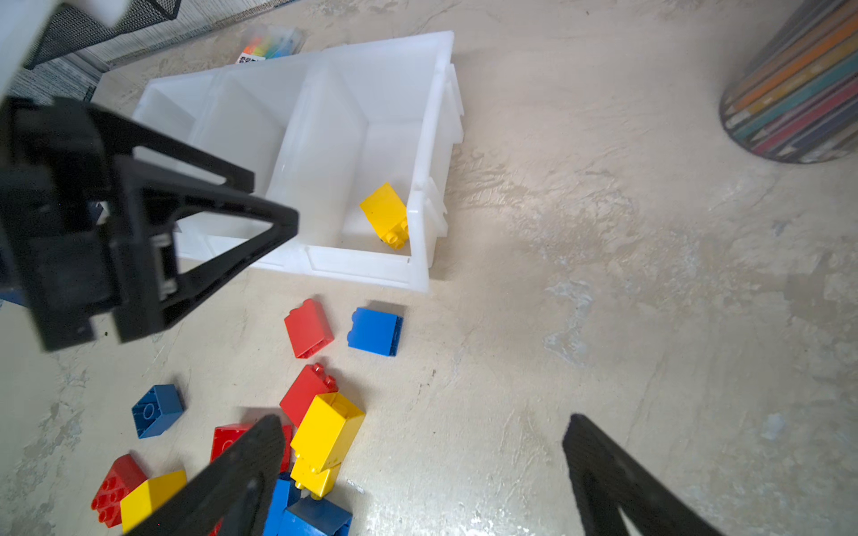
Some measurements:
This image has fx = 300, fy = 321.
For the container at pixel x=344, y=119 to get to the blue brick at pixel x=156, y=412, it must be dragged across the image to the left.
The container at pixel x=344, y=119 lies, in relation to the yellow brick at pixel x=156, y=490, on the right side of it in the image.
